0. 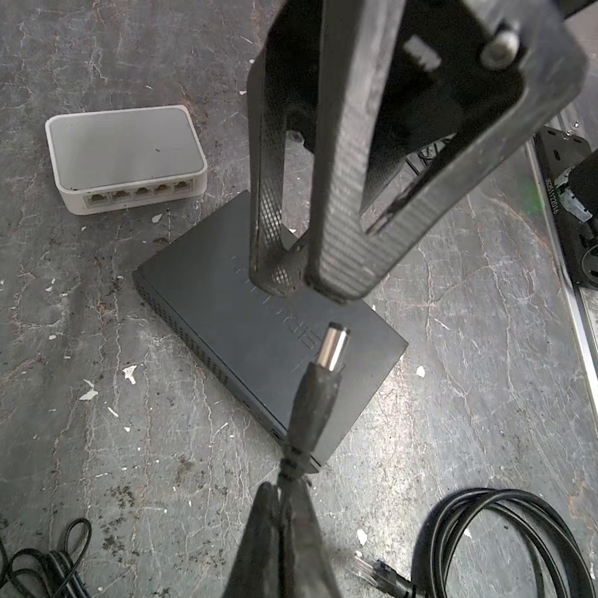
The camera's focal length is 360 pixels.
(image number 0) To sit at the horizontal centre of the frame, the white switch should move right.
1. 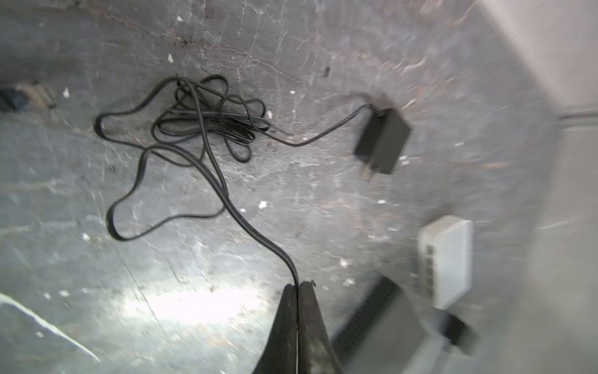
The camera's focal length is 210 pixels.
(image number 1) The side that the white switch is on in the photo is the right.
